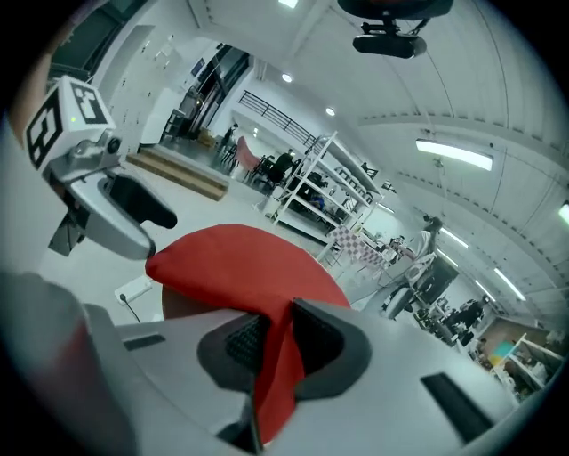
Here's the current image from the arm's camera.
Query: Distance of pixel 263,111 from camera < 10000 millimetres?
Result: Yes
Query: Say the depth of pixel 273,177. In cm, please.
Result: 380.2 centimetres
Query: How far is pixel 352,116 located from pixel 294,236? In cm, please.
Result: 294.3 centimetres
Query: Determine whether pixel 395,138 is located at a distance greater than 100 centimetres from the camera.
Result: Yes
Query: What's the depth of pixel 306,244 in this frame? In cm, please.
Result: 270.9 centimetres
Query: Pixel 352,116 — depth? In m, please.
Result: 2.237 metres
